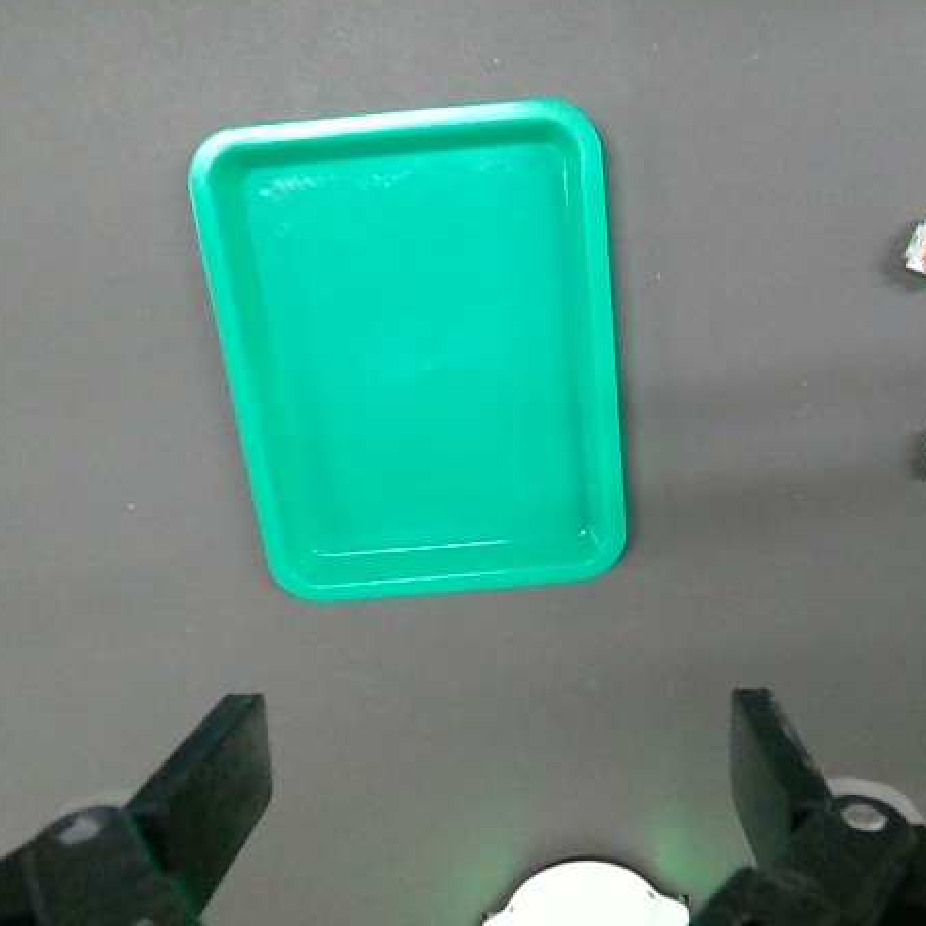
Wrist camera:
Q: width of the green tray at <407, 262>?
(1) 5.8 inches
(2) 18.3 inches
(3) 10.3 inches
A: 3
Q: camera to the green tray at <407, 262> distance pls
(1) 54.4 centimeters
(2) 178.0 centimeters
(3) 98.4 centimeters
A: 1
